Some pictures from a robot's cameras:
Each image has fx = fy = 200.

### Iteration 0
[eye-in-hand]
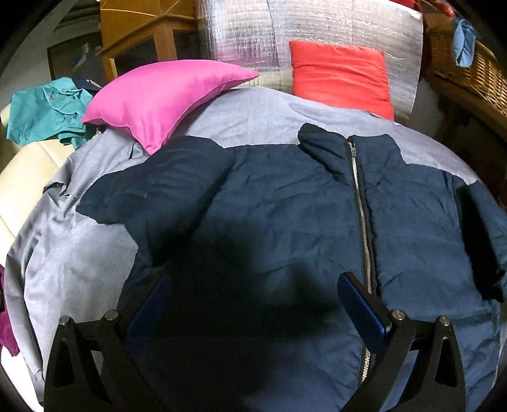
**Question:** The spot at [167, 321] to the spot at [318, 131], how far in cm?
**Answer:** Roughly 30.2 cm.


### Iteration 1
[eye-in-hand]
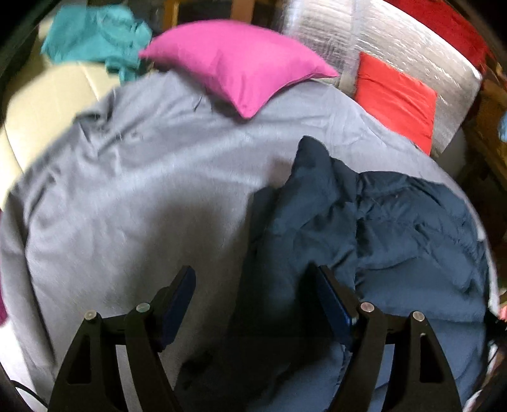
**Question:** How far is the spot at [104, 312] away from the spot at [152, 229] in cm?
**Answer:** Roughly 10.2 cm.

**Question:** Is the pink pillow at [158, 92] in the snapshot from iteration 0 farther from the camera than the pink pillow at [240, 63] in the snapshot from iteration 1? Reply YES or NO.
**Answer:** YES.

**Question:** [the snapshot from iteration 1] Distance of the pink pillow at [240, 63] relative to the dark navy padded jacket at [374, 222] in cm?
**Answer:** Roughly 32.0 cm.

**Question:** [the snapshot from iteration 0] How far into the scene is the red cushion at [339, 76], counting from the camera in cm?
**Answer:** Roughly 50.0 cm.

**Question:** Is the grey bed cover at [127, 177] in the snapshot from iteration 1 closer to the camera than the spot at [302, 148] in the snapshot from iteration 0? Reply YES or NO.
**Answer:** YES.

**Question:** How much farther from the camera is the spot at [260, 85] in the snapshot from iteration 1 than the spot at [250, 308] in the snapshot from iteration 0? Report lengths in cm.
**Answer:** 13.3 cm.

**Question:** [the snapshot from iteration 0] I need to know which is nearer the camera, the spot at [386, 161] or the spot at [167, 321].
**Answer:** The spot at [167, 321].

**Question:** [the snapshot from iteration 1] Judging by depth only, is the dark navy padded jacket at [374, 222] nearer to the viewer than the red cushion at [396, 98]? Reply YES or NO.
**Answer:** YES.

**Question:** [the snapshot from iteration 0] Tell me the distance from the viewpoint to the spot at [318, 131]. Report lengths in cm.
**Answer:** Roughly 25.9 cm.

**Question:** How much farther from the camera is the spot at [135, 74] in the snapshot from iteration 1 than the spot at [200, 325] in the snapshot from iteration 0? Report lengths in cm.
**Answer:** 19.1 cm.

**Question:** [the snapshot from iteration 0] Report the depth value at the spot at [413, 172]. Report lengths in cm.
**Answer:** Roughly 20.6 cm.

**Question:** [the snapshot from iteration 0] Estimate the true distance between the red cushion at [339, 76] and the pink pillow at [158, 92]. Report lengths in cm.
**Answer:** Roughly 57.9 cm.

